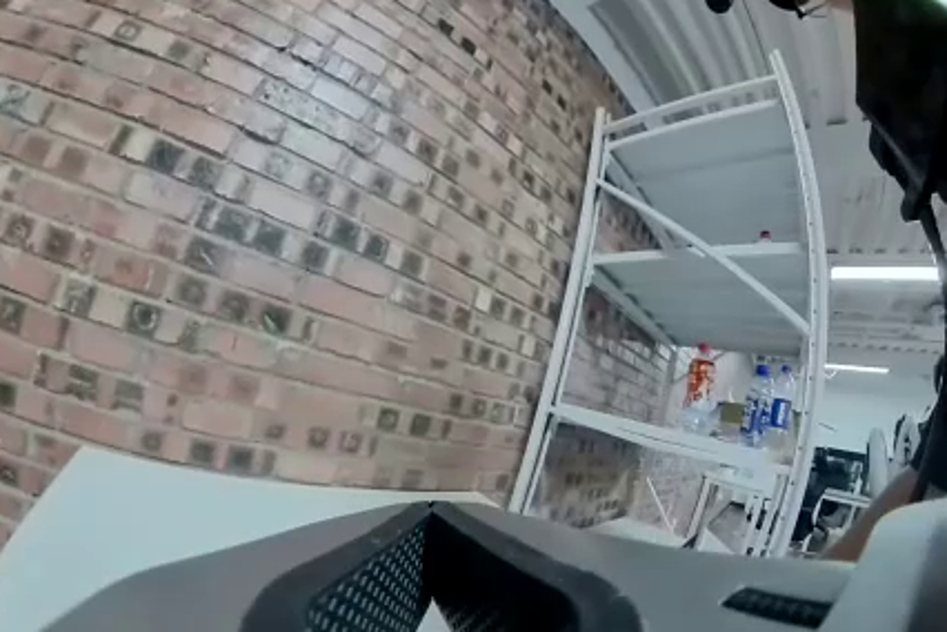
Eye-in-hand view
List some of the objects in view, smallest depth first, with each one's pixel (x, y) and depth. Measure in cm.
1. white metal shelf: [668, 439]; 58.7 cm
2. white metal shelf: [688, 294]; 87.3 cm
3. white metal shelf: [614, 130]; 92.1 cm

